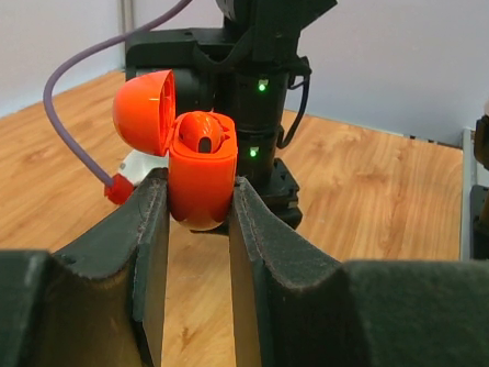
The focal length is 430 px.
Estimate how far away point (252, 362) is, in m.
0.069
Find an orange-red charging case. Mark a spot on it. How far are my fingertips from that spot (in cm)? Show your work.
Where the fingertips would meet: at (199, 182), depth ~ 14.9 cm
Orange-red charging case: at (198, 141), depth ~ 12.1 cm
Forward = object depth - fingertip depth = 12.1 - 14.9 = -2.8 cm
Right of the fingertips ~ 0.0 cm
Down from the fingertips ~ -1.5 cm
Distance = sqrt(forward**2 + right**2 + down**2) = sqrt((-2.8)**2 + 0.0**2 + (-1.5)**2) = 3.2 cm
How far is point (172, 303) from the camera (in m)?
0.396
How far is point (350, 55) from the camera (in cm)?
79.9
